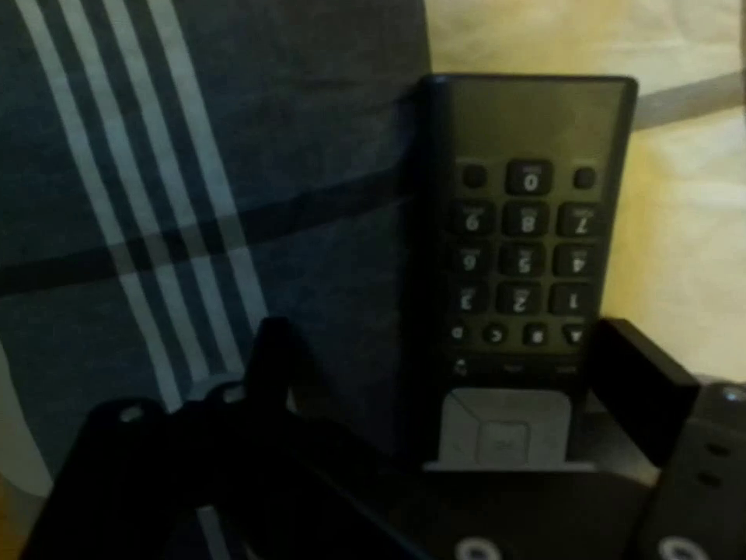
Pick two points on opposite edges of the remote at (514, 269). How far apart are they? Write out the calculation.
Real size ≈ 4.7 cm
Endpoints: (413, 260), (604, 277)
Size in the image = √((604 − 413)² + (277 − 260)²) = 192 px
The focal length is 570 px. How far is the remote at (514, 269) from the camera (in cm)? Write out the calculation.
Distance = focal length × real size ÷ size in the image = 570 × 4.7 ÷ 192 = 14.0 cm
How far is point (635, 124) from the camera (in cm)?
14.5
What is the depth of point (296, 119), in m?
0.145
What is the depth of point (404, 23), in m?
0.142
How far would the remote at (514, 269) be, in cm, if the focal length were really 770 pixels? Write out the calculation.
Distance = focal length × real size ÷ size in the image = 770 × 4.7 ÷ 192 = 18.8 cm
